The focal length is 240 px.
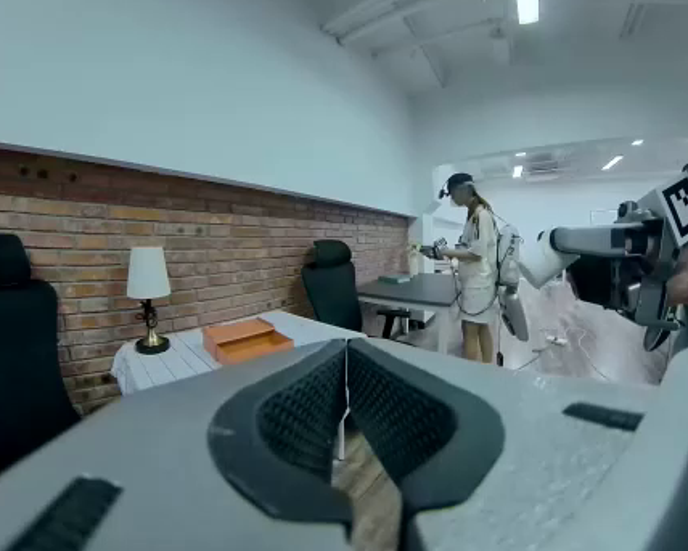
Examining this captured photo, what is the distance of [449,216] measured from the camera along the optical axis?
3.742 m

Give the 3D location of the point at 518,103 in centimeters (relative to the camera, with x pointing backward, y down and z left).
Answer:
(-204.3, -193.2, -212.6)

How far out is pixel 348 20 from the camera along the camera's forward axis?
1.189 meters

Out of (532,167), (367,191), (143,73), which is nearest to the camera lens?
(143,73)

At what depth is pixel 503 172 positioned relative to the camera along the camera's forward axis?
4451 millimetres

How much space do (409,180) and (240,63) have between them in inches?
90.34

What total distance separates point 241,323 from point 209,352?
174 millimetres

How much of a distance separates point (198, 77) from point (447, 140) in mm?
2926

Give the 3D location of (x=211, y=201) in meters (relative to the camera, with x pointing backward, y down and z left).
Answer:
(-1.035, -0.333, 0.639)

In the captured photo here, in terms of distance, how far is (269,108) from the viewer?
105.7 centimetres

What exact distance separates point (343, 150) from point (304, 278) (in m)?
0.980

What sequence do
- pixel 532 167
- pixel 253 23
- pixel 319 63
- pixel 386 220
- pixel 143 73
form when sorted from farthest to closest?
pixel 532 167 > pixel 386 220 > pixel 319 63 > pixel 253 23 > pixel 143 73

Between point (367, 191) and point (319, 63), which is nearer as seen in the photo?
point (319, 63)

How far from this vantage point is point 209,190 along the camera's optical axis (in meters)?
1.018

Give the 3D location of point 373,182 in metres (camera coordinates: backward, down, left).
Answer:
(-2.004, -0.812, -0.266)

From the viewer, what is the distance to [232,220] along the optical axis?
1.141m

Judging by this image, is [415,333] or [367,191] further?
[415,333]

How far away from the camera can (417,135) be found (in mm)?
2875

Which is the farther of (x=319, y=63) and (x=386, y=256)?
(x=386, y=256)

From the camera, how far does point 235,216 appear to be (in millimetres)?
1153

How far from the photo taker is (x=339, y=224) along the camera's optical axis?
6.162 feet

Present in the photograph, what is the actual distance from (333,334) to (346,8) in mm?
2184

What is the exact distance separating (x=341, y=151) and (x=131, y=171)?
133.2 cm
